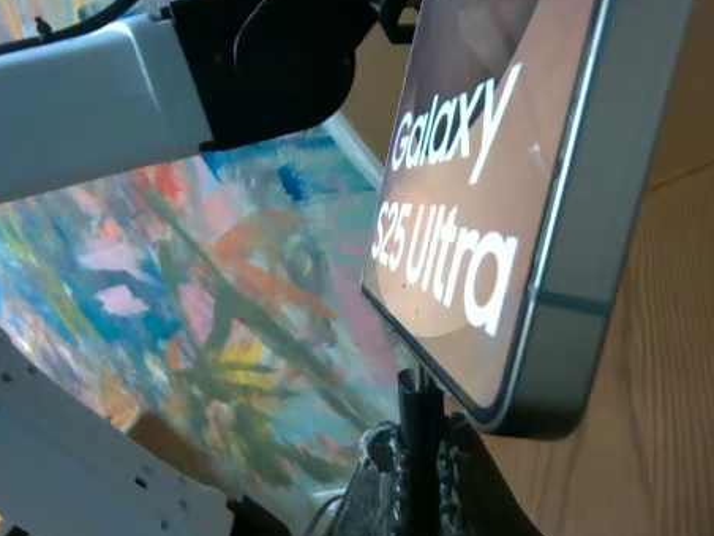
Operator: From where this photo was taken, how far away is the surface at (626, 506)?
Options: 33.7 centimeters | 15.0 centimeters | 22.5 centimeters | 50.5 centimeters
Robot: 33.7 centimeters
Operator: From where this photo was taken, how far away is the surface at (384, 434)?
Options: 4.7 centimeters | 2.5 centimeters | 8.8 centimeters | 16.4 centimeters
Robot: 8.8 centimeters
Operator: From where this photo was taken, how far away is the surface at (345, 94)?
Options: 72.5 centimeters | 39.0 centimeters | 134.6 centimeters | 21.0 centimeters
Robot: 21.0 centimeters
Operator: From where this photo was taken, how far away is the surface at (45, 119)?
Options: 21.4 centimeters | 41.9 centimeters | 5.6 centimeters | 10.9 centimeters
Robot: 21.4 centimeters
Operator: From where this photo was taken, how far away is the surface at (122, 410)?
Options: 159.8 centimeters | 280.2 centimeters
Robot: 159.8 centimeters
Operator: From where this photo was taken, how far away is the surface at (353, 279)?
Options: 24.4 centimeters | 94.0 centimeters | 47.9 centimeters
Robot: 94.0 centimeters
